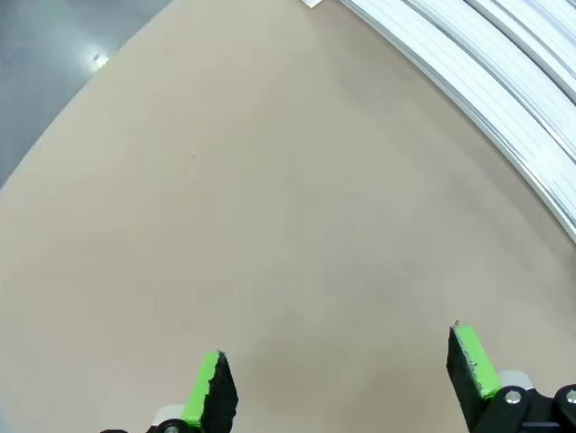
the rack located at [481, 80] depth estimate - 238 millimeters
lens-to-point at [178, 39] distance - 310 millimeters
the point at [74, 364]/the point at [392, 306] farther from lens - the point at [74, 364]
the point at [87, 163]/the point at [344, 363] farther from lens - the point at [87, 163]
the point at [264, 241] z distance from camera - 264 millimeters
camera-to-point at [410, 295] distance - 235 millimeters
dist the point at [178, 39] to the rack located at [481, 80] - 240 millimeters
